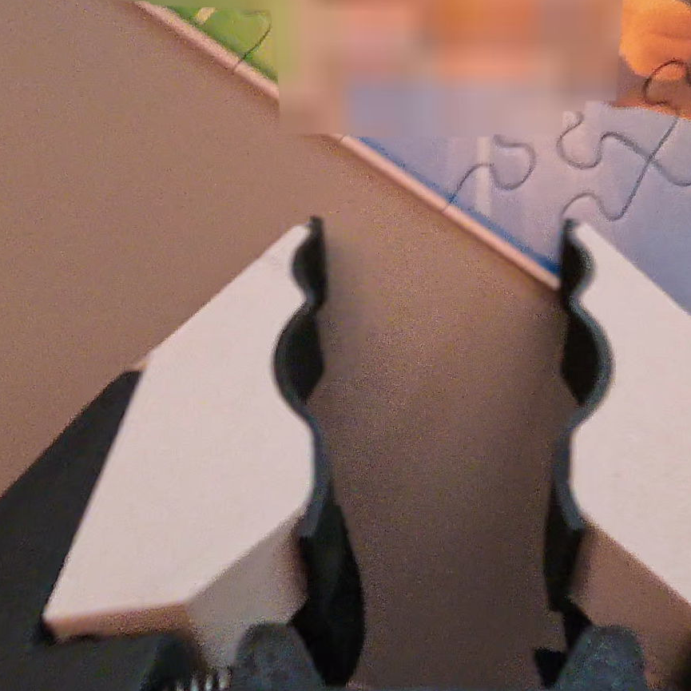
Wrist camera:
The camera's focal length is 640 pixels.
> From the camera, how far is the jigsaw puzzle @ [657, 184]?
14.2cm
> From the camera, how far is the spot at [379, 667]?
15.8cm
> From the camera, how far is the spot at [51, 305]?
17.5cm
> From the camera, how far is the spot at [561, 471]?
7.5cm
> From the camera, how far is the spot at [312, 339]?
11.0cm
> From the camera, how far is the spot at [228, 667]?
7.3cm
